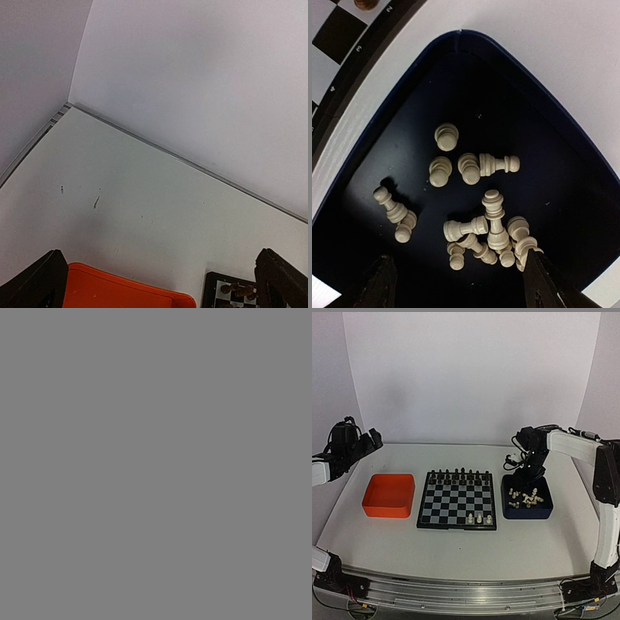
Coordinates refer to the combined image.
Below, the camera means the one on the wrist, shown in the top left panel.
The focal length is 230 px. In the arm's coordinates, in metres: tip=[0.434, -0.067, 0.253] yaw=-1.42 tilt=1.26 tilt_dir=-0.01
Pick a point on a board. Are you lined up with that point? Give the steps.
Board: pixel (214, 298)
Spot straight below the gripper: (83, 302)
Offset right in the picture ≈ 0.206 m
Offset up in the picture ≈ 0.019 m
Picture right, in the arm's axes = (cos(yaw), sin(yaw)) = (cos(-1.42), sin(-1.42)) = (0.150, -0.989)
Picture up, in the arm's axes = (-sin(yaw), cos(yaw)) = (0.989, 0.150)
Move = offset right × picture right + offset up × picture up = 0.206 × (0.150, -0.989) + 0.019 × (0.989, 0.150) = (0.050, -0.201) m
Target = tip + move = (0.434, -0.067) + (0.050, -0.201) = (0.484, -0.268) m
Length of the move = √(0.050² + (-0.201)²) = 0.207 m
Lined up (within 0.02 m)? 0.207 ≥ 0.02, so no
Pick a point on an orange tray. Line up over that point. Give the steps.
Orange tray: pixel (128, 291)
Spot straight below the gripper: (83, 302)
Offset right in the picture ≈ 0.063 m
Offset up in the picture ≈ 0.026 m
Picture right, in the arm's axes = (cos(yaw), sin(yaw)) = (cos(-1.42), sin(-1.42)) = (0.150, -0.989)
Picture up, in the arm's axes = (-sin(yaw), cos(yaw)) = (0.989, 0.150)
Move = offset right × picture right + offset up × picture up = 0.063 × (0.150, -0.989) + 0.026 × (0.989, 0.150) = (0.035, -0.058) m
Target = tip + move = (0.434, -0.067) + (0.035, -0.058) = (0.469, -0.125) m
Length of the move = √(0.035² + (-0.058)²) = 0.068 m
Lined up to begin with (within 0.02 m)? 0.068 ≥ 0.02, so no
